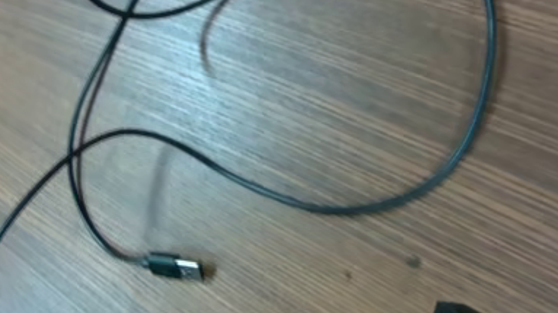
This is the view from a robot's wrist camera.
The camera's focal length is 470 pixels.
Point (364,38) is 0.00 meters above the work surface.
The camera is 0.22 meters above the work surface.
